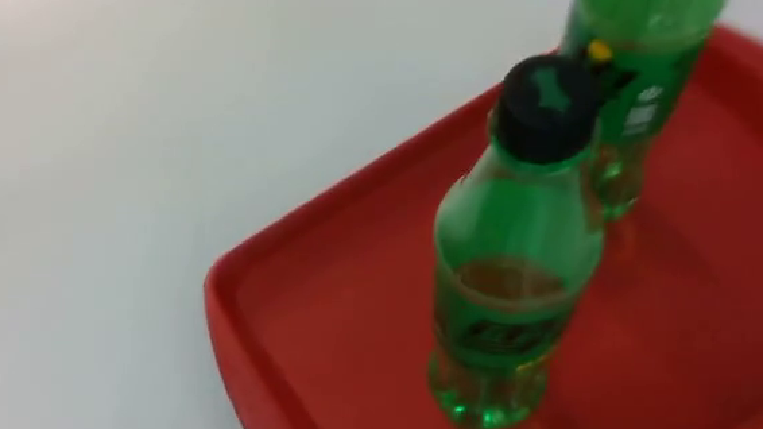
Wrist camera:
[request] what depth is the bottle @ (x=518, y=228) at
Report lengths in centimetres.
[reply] 27.7
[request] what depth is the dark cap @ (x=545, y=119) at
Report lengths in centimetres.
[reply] 23.7
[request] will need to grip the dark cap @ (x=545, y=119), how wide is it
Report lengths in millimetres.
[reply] 29
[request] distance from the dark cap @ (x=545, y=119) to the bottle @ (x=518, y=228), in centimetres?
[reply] 4.8
